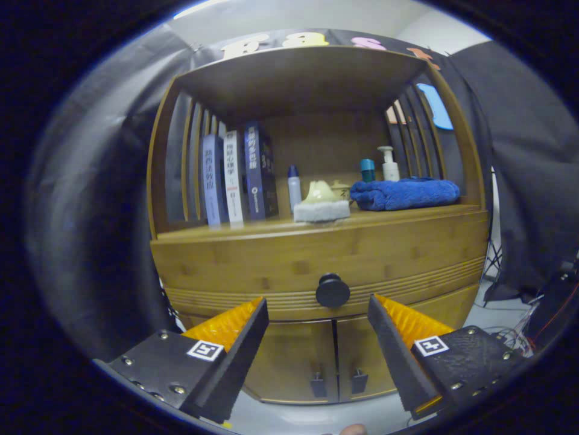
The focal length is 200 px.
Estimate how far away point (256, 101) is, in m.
0.416
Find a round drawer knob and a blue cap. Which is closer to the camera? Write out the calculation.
Round drawer knob: at (333, 293), depth ≈ 21.1 cm
Blue cap: at (365, 164), depth ≈ 48.1 cm
Depths: 21.1 < 48.1
Closer: round drawer knob
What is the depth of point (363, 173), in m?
0.492
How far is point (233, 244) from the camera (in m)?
0.224
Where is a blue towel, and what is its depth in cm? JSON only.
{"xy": [411, 192], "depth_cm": 28.5}
